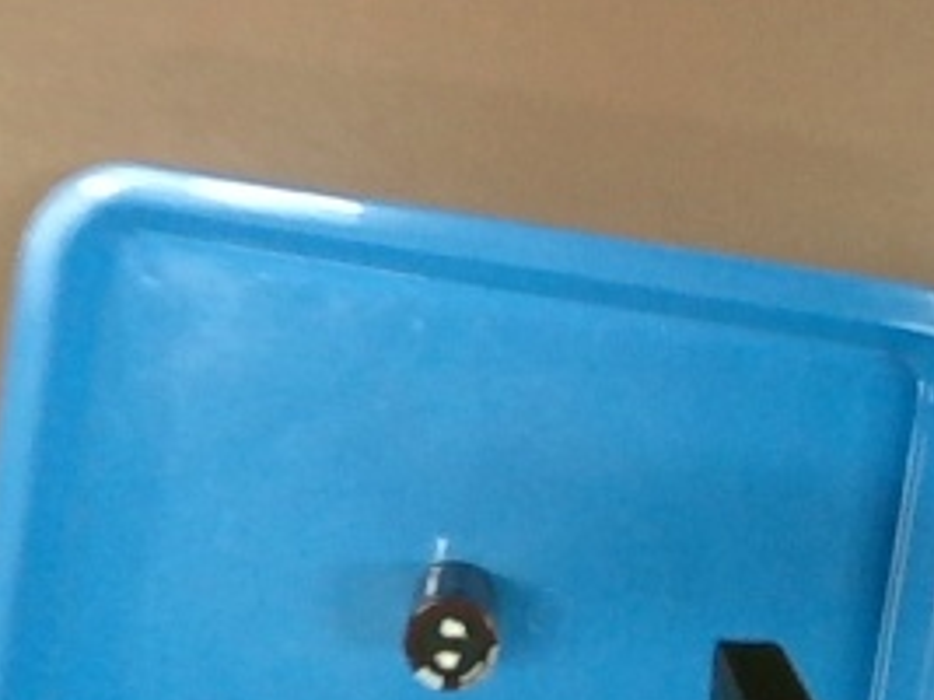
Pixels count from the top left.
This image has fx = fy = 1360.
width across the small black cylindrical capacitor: 0.029 metres
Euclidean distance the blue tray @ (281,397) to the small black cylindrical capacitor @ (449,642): 0.104 metres
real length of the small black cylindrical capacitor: 0.044 metres
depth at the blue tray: 0.477 metres
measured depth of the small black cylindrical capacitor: 0.425 metres
